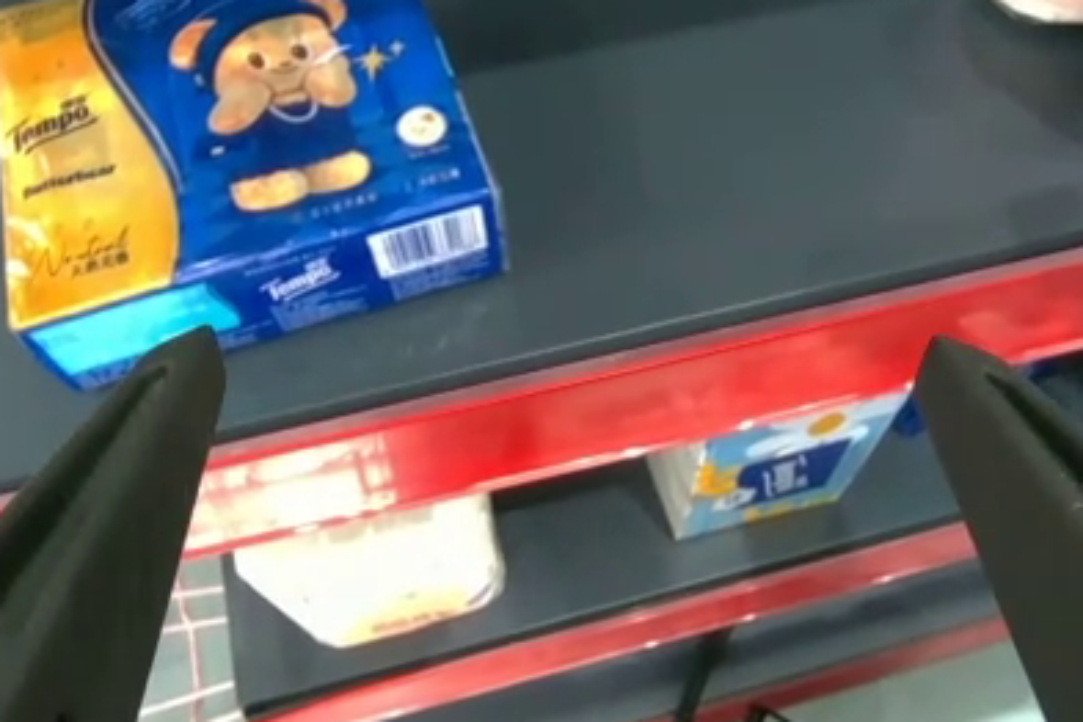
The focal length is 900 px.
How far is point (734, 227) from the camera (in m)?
0.334
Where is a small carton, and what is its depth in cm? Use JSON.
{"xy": [772, 472], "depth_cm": 62.3}
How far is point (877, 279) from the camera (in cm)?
32.4
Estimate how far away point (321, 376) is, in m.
0.318
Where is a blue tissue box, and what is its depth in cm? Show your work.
Position in the image: (246, 141)
Edges: (0, 211), (457, 82)
Apparent size = √((457 − 0)² + (211 − 82)²) = 475 px
Real size ≈ 15.7 cm
Distance = focal length × real size / apparent size = 900 × 15.7 / 475 = 29.7 cm
